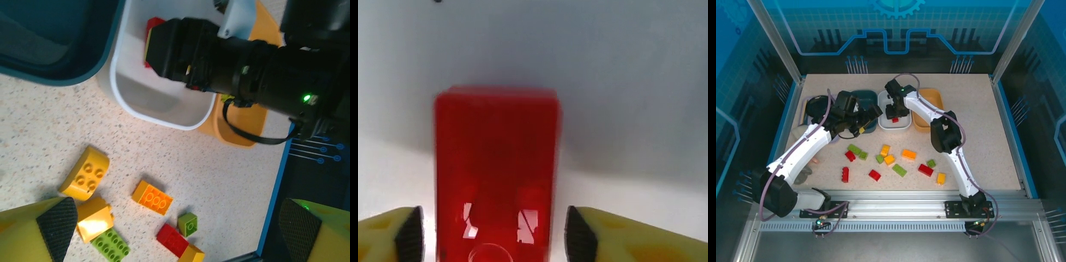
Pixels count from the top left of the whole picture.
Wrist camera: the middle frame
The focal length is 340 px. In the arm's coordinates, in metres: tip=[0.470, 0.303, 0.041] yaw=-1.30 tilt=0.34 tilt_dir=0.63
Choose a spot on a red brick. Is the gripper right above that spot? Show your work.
Red brick: pixel (495, 181)
Going straight down, the gripper lands at: (494, 224)
Error right in the picture ~ 0.001 m
Error up in the picture ~ 0.013 m
Picture right, in the arm's axes = (cos(yaw), sin(yaw)) = (cos(-1.30), sin(-1.30)) = (0.267, -0.964)
Picture up, in the arm's axes = (-sin(yaw), cos(yaw)) = (0.964, 0.267)
Move = error right * picture right + error up * picture up = 0.001 * (0.267, -0.964) + 0.013 * (0.964, 0.267) = (0.013, 0.003) m
Target = tip + move = (0.470, 0.303) + (0.013, 0.003) = (0.483, 0.306) m
Length of the move = sqrt(0.013**2 + 0.003**2) = 0.013 m
Lined up (within 0.02 m)? 0.013 < 0.02, so yes
